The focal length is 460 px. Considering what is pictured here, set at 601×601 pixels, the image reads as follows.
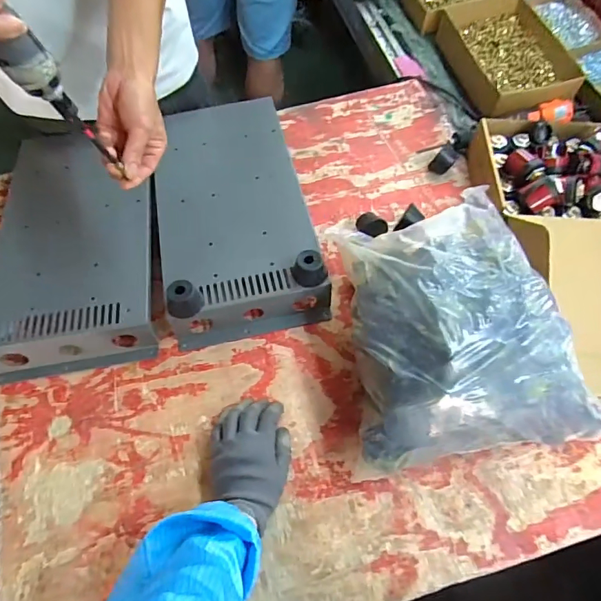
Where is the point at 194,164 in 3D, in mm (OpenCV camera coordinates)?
(-183, -235, 787)

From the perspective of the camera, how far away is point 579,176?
2.255 feet

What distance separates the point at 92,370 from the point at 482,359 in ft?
1.706

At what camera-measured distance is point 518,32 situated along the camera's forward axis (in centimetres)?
95.0

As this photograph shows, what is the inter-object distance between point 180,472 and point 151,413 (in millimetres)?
91

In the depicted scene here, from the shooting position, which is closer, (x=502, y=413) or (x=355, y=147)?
(x=502, y=413)

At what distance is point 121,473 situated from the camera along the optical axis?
1.931 feet

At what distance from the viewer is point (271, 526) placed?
56.2 cm

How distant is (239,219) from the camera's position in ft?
2.326

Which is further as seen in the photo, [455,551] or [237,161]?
[237,161]

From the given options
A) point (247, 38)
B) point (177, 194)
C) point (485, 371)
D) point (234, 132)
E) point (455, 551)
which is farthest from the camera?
point (247, 38)

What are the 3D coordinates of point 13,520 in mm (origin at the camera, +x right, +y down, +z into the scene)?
(-356, 273, 565)

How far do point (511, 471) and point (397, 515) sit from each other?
157 millimetres

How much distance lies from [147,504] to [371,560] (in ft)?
0.930

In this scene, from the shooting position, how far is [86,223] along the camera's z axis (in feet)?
2.380

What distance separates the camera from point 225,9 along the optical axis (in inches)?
56.13

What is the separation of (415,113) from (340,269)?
0.381 m

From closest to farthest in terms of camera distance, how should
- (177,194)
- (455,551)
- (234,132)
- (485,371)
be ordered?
(485,371), (455,551), (177,194), (234,132)

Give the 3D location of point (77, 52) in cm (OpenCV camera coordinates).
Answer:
(-33.0, -36.8, 67.4)

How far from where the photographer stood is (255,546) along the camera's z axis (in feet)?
1.479

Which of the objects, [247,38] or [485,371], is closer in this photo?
[485,371]

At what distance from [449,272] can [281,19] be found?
3.732ft

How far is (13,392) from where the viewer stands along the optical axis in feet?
2.082
